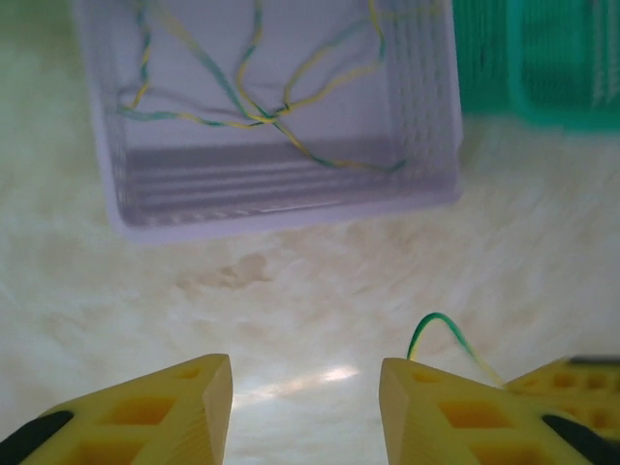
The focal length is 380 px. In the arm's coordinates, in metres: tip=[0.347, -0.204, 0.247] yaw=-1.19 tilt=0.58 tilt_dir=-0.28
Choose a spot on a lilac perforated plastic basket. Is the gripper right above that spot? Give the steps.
Lilac perforated plastic basket: at (181, 179)
Where the gripper would land: (199, 275)
Error right in the picture ≈ -0.016 m
Error up in the picture ≈ 0.076 m
Picture right, in the arm's axes = (cos(yaw), sin(yaw)) = (cos(-1.19), sin(-1.19)) = (0.372, -0.928)
Picture up, in the arm's axes = (-sin(yaw), cos(yaw)) = (0.928, 0.372)
Move = error right · picture right + error up · picture up = -0.016 · (0.372, -0.928) + 0.076 · (0.928, 0.372) = (0.065, 0.043) m
Goal = tip + move = (0.347, -0.204) + (0.065, 0.043) = (0.412, -0.161) m
Length of the move = √(0.065² + 0.043²) = 0.078 m
Lined up (within 0.02 m)? 0.078 ≥ 0.02, so no
